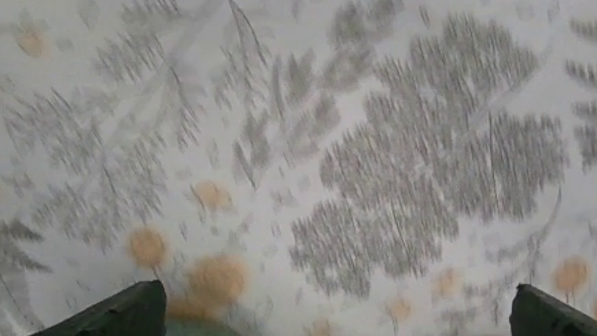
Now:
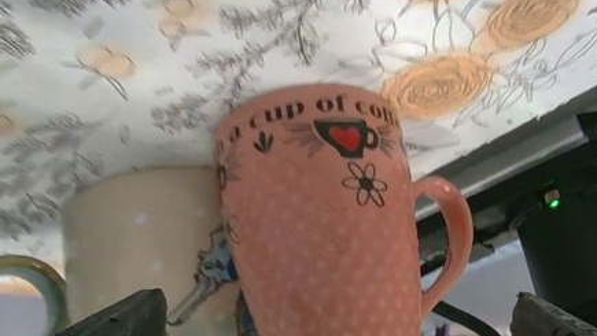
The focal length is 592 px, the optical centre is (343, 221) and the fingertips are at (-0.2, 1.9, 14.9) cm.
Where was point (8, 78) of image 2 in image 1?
[347, 312]
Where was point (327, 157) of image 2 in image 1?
out of view
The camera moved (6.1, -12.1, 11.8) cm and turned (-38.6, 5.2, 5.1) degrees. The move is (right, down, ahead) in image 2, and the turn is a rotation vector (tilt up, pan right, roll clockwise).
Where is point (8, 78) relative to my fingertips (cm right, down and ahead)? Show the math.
Match in image 1: (347, 312)
Lens distortion: small
Corrected for the turn = (347, 312) rotated by (38.6, -5.2, -5.1) degrees = (277, -117)
Shift in x = 277 − 8 = 269 px
Pixels from centre = 277 − 343 = -66 px
Depth = (focal length × move right − pixels from centre × move ahead) / shift = (592 × 6.1 − (-66) × 11.8) / 269 = (3611.2 − (-778.8)) / 269 = 4390 / 269 = 16.3 cm
Right of the camera = (x − centre x) × depth / focal length = (8 − 343) × 16.3 / 592 = -9.2 cm
Down from the camera = (y − centre y) × depth / focal length = (78 − 221) × 16.3 / 592 = -3.9 cm
Offset = (right, down, depth) − fingertips = (-9.2, -3.9, 16.3) − (-0.2, 1.9, 14.9) = (-9.0, -5.8, 1.4) cm
Would closing now pinch that exact spot? no
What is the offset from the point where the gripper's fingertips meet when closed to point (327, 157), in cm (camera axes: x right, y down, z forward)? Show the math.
Match in image 1: out of view, so can't triangulate
Estimated depth ≈ 18.2 cm
Right of the camera = (x − centre x) × depth / focal length = (327 − 343) × 18.2 / 592 = -0.5 cm
Down from the camera = (y − centre y) × depth / focal length = (157 − 221) × 18.2 / 592 = -2.0 cm
Offset = (right, down, depth) − fingertips = (-0.5, -2.0, 18.2) − (-0.2, 1.9, 14.9) = (-0.3, -3.9, 3.3) cm
Would closing now pinch that exact spot? no
